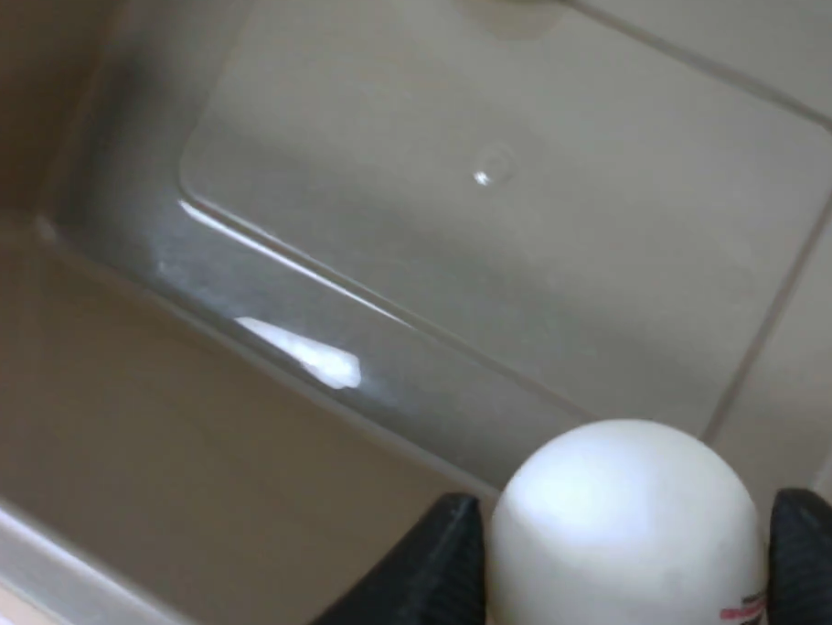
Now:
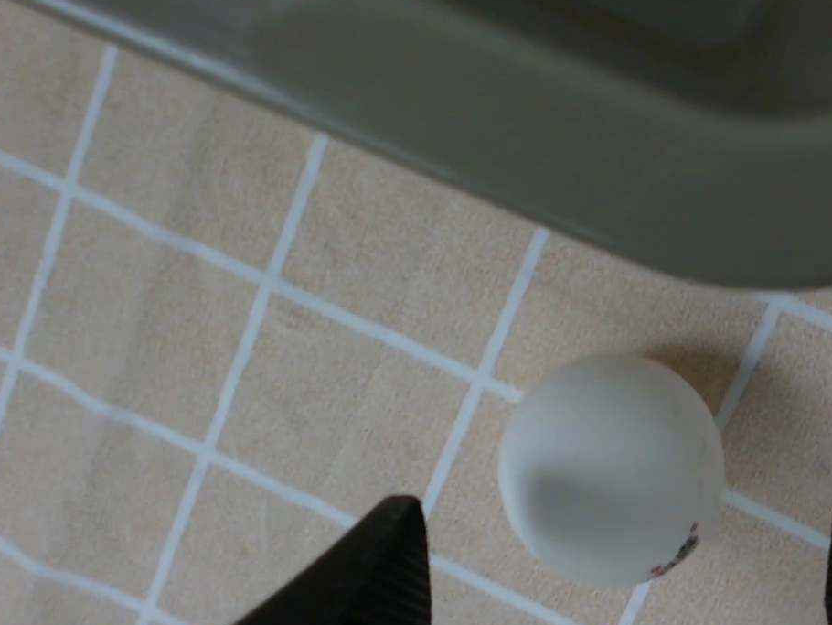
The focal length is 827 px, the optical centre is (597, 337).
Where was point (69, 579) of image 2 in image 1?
out of view
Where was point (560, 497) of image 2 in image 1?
out of view
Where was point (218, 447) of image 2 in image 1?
out of view
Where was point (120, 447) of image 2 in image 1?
out of view
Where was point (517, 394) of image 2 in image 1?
out of view
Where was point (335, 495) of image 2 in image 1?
out of view
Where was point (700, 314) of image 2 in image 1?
out of view
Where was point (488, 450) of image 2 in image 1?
out of view
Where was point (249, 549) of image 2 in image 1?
out of view
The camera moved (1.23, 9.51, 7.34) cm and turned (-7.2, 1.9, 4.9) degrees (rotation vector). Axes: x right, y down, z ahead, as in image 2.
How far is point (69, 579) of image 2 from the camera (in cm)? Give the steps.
In image 1: out of view, so can't triangulate
Depth by eye ≈ 18.9 cm
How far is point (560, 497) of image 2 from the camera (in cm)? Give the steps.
In image 1: out of view, so can't triangulate
Depth by eye ≈ 13.3 cm
